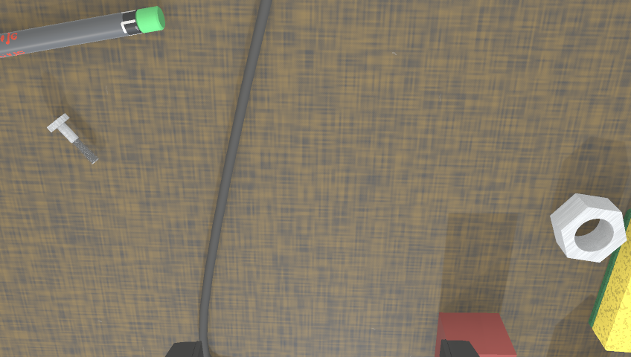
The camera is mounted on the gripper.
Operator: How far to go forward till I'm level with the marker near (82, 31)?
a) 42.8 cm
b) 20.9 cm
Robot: b
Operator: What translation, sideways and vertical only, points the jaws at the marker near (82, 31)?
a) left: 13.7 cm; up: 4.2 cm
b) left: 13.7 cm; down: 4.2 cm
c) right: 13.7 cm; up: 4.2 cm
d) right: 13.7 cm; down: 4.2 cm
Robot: a
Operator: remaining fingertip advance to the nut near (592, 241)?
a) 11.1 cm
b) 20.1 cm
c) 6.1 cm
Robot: b
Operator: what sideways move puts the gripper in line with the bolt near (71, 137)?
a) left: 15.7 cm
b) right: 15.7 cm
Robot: a
